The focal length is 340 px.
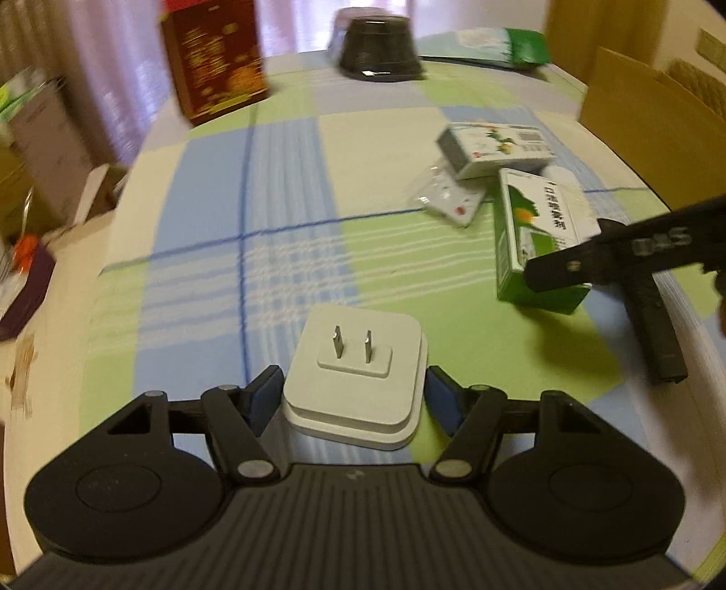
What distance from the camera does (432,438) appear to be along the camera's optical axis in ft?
0.495

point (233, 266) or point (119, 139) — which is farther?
point (119, 139)

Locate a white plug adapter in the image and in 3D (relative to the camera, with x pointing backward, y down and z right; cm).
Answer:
(358,371), at (-13.5, 3.4, 0.1)

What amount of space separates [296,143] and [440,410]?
27.5 centimetres

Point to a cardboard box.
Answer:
(654, 113)

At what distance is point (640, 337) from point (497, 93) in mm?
382

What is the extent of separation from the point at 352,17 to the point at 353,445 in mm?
499

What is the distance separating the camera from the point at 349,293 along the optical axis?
204 mm

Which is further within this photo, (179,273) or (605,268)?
(179,273)

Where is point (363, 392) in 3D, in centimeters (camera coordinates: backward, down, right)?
(-13.1, 4.1, 0.3)

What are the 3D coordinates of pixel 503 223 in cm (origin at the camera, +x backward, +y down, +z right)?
(-20.9, -4.4, 10.0)

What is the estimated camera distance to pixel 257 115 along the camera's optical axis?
341 mm

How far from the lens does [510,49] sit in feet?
1.433

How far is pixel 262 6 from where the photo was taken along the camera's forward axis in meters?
0.931

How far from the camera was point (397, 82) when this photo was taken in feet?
1.300

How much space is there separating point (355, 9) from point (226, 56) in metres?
0.246

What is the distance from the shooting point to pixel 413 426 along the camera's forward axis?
0.130m

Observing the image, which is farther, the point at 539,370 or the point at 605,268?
the point at 539,370

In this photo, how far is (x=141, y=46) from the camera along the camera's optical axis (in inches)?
33.97
